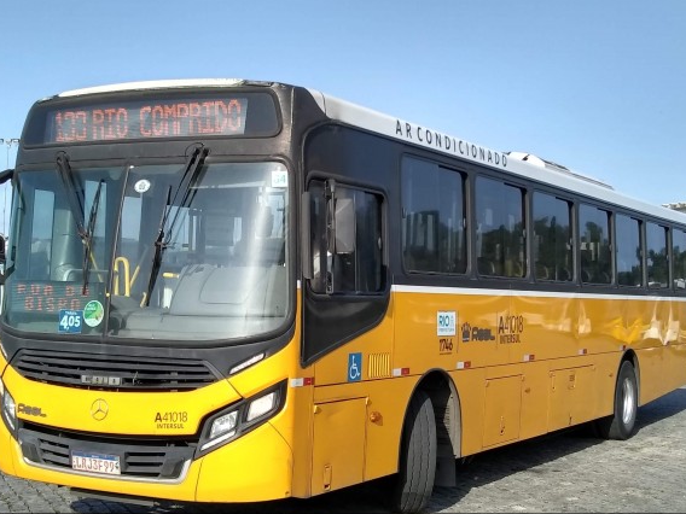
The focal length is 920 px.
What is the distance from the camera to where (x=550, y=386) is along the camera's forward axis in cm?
1061

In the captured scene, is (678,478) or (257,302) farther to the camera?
(678,478)

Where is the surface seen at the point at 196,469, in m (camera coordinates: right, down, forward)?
(-0.99, 1.44, 6.15)

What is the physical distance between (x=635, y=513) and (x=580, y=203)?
463 cm

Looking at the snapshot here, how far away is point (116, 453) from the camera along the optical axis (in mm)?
6293

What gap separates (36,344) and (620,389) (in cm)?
901

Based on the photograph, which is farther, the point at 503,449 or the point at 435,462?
the point at 503,449

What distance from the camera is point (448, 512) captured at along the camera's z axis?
826 cm

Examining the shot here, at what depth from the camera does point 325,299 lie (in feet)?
21.9

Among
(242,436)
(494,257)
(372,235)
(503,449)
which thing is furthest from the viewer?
(503,449)

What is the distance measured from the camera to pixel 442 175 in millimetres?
8663

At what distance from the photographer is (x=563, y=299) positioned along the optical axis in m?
11.1

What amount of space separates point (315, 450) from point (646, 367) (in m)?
9.18

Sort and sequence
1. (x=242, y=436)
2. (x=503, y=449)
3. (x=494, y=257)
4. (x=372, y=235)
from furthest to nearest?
(x=503, y=449) → (x=494, y=257) → (x=372, y=235) → (x=242, y=436)

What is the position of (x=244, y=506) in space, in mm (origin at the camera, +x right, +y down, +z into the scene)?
(-859, 2176, 7980)

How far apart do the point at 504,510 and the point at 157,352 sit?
3847 mm

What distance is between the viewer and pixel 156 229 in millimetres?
6472

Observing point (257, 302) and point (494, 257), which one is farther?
point (494, 257)

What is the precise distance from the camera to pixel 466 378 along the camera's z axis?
873 centimetres

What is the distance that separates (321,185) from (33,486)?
438cm

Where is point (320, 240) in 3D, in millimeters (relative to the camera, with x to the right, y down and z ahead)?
(-161, -117, 6581)

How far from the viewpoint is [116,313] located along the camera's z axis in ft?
21.3

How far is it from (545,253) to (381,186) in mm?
3818
